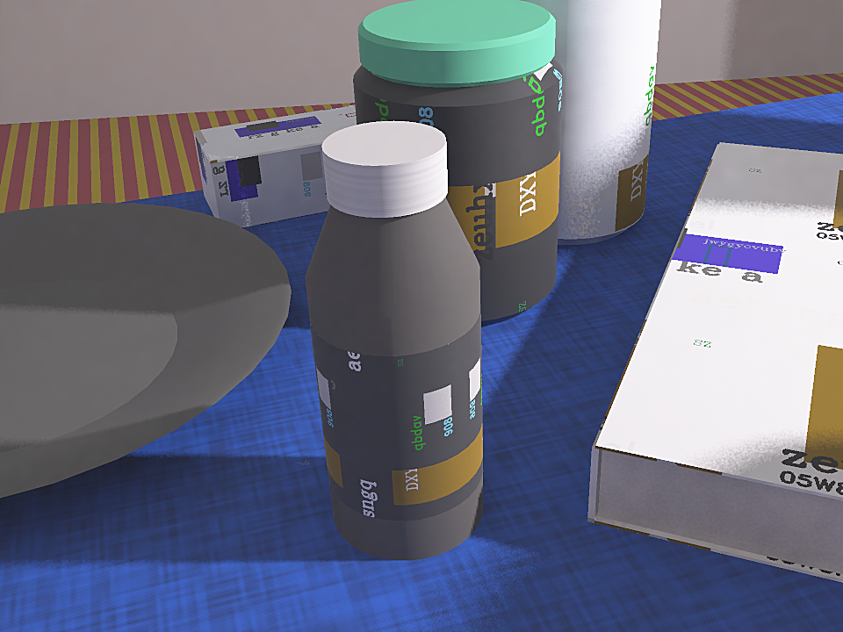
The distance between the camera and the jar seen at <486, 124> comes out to 333 mm.
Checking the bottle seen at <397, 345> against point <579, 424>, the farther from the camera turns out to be point <579, 424>.
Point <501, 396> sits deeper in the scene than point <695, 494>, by 73 mm.
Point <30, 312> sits 398 mm from the camera.
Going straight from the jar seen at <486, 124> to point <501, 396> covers 94 mm.
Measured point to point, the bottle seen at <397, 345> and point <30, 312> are 223 mm apart.
